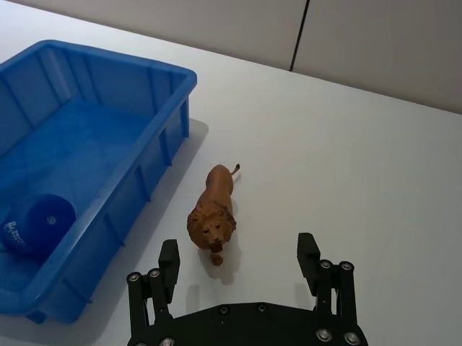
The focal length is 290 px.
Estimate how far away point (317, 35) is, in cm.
39.8
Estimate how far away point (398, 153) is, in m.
0.333
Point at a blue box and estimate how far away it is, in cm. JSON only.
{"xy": [95, 119], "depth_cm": 32.6}
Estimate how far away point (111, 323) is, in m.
0.194
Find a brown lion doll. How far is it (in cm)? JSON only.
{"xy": [211, 221], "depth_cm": 17.5}
